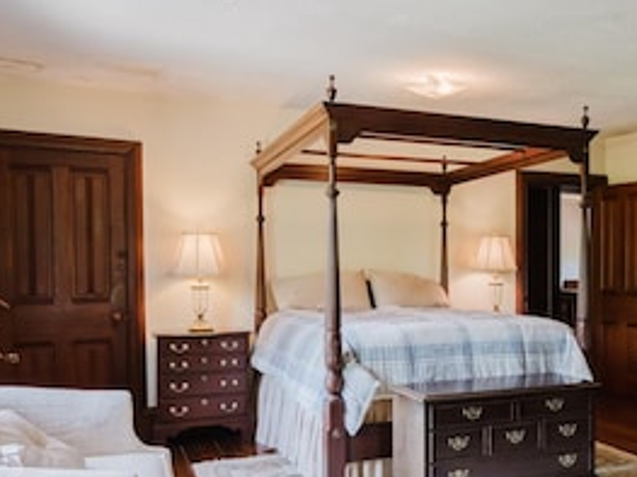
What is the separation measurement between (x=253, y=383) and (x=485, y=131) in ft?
8.89

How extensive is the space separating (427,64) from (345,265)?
209 centimetres

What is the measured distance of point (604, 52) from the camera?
4.07m

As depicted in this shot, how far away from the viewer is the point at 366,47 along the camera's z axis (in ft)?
14.1

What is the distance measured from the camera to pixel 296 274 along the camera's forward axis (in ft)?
19.6

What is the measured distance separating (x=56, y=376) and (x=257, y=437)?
1.46 metres

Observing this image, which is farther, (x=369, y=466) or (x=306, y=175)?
(x=306, y=175)

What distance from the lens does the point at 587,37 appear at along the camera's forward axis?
3841 mm

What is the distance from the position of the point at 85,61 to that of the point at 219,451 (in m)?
2.62

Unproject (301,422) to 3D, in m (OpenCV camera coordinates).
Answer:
(-0.08, 1.07, 4.29)

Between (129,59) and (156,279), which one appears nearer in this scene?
(129,59)

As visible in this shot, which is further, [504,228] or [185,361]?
[504,228]

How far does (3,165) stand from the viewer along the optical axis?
5593mm

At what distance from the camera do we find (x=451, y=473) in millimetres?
3328

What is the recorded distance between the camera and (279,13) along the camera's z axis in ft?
12.6

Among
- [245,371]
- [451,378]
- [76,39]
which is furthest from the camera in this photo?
[245,371]

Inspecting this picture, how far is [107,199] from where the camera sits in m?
5.76

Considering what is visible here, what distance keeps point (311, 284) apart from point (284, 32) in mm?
2195

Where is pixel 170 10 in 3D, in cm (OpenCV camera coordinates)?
(-68, -111, 392)

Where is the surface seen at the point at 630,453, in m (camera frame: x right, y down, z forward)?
(2.01, 1.40, 4.35)

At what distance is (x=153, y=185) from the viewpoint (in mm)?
5838

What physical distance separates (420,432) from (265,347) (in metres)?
1.98

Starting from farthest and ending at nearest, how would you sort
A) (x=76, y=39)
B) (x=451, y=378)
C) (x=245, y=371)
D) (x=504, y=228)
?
(x=504, y=228), (x=245, y=371), (x=76, y=39), (x=451, y=378)
